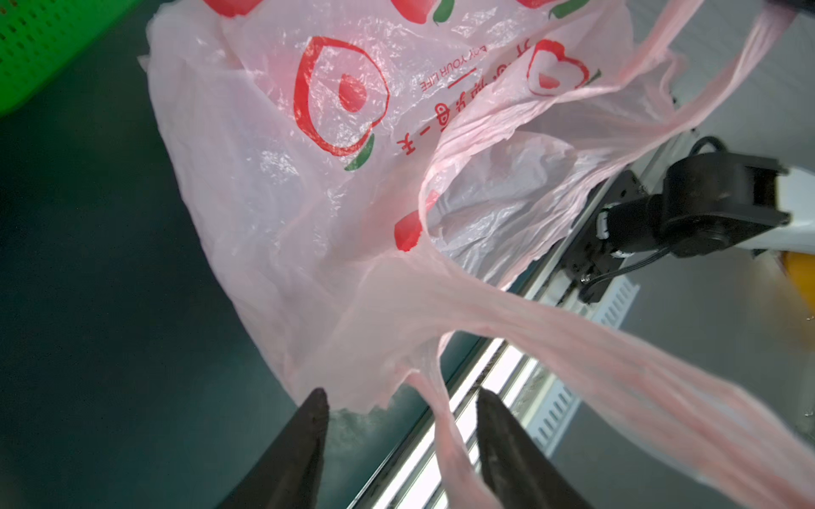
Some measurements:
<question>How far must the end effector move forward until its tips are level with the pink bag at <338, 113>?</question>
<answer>In the pointing direction, the distance still to close between the jaws and the pink bag at <338, 113> is 13.7 cm.</answer>
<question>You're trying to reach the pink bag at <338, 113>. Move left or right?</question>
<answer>To bring the tool in line with the pink bag at <338, 113>, nudge it left.</answer>
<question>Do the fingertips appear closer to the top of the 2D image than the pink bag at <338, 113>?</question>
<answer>No.</answer>
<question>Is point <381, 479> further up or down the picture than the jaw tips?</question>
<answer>Point <381, 479> is further down in the picture.</answer>
